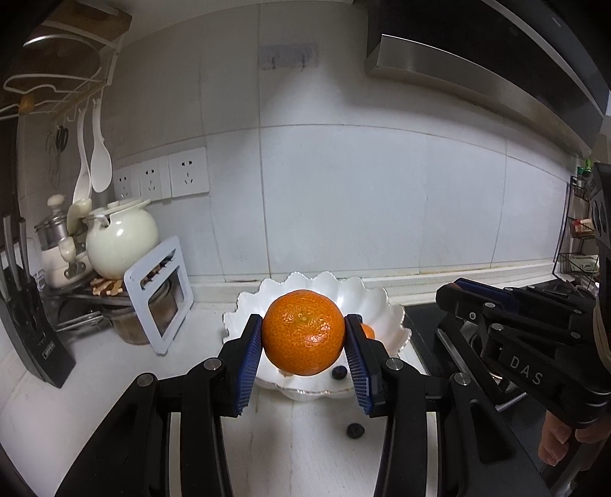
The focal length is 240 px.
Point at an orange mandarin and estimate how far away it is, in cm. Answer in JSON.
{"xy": [304, 332], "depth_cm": 10.3}
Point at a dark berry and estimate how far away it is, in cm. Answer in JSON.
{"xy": [355, 430], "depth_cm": 22.3}
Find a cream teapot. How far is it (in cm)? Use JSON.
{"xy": [120, 245], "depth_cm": 30.7}
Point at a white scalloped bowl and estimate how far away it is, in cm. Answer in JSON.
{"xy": [370, 296], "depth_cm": 42.3}
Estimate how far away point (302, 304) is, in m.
0.113
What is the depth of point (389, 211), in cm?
44.7
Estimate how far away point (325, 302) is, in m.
0.118
